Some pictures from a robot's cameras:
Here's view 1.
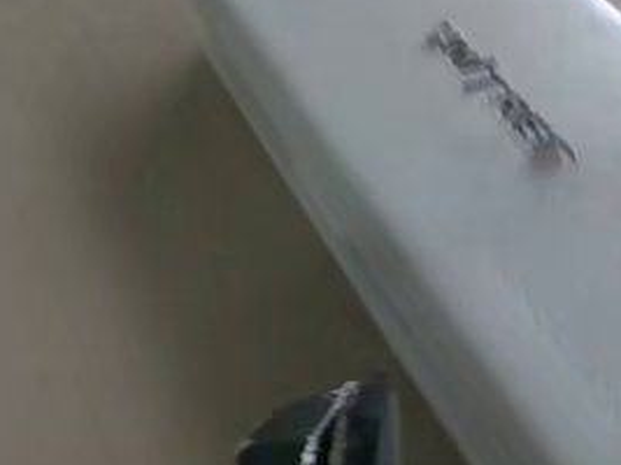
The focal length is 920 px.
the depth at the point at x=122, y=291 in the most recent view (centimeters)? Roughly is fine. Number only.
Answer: 21
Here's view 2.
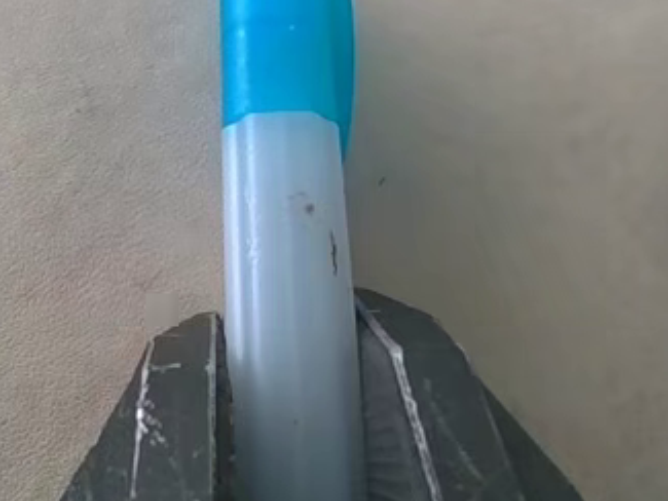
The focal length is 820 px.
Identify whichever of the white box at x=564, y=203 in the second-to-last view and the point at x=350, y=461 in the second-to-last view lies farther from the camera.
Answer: white box at x=564, y=203 in the second-to-last view
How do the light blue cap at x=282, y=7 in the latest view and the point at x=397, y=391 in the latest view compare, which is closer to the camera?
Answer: point at x=397, y=391 in the latest view
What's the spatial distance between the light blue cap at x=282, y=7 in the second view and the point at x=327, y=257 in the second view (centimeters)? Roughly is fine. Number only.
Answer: 4
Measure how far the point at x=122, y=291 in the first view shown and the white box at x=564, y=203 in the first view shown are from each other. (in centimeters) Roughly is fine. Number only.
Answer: 10
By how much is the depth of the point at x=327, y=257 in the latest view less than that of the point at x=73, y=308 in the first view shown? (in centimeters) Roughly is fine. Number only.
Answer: 12
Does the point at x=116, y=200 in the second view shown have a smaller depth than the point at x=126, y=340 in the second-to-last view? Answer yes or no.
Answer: Yes
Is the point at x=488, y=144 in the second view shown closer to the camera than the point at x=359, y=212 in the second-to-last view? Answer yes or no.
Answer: Yes
